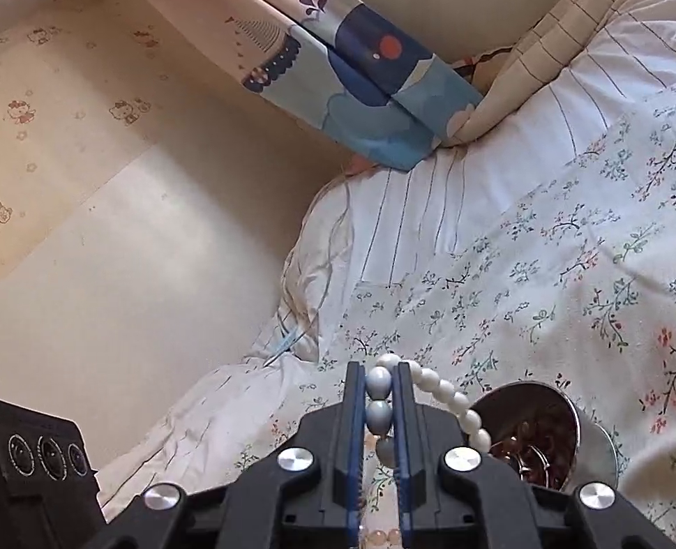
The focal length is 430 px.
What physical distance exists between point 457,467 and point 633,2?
0.725 m

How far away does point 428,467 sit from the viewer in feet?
0.272

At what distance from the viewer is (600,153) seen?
38.6 cm

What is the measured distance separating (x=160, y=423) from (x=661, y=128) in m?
0.850

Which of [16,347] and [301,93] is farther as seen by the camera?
[301,93]

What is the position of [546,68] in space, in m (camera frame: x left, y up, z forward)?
(-0.371, 0.377, 0.649)

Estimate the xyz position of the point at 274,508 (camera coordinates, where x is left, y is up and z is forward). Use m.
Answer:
(0.012, -0.041, 0.068)

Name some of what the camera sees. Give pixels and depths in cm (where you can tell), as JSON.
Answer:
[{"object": "white bead bracelet", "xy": [446, 387]}, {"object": "tin", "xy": [543, 432], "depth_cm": 20.9}]

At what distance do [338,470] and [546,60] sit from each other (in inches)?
31.54

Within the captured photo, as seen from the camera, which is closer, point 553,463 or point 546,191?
point 553,463

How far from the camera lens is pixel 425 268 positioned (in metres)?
0.652

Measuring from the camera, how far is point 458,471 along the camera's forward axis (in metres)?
0.075

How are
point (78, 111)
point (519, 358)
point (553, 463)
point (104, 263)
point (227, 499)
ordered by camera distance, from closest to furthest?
point (227, 499) → point (553, 463) → point (519, 358) → point (104, 263) → point (78, 111)

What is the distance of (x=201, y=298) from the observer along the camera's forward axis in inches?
38.98

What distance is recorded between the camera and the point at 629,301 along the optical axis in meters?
0.211

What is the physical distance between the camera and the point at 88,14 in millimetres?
1151

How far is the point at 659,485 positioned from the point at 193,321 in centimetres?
95.1

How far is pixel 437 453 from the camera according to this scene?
88 millimetres
